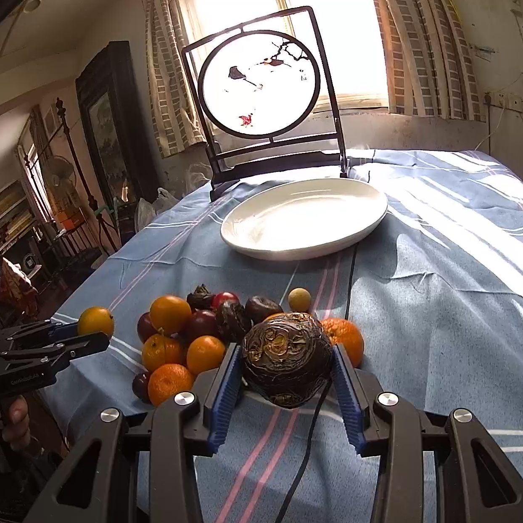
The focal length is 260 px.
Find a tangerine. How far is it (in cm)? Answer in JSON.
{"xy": [340, 331], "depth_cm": 18.3}
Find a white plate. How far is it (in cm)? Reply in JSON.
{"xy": [317, 217], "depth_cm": 39.9}
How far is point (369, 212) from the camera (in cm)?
36.0
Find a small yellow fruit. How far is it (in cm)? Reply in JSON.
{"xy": [298, 297], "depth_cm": 25.1}
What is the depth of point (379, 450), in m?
0.060
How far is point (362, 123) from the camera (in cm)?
104.5
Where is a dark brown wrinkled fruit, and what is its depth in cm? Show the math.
Position in the image: (259, 306)
Edges: (247, 313), (273, 301)
Span in pixels = sqrt((273 - 247)**2 + (313 - 301)**2) = 29 px
True span ~ 2.7 cm
Depth = focal length * true span / span in pixels = 260 * 2.7 / 29 = 24.2 cm
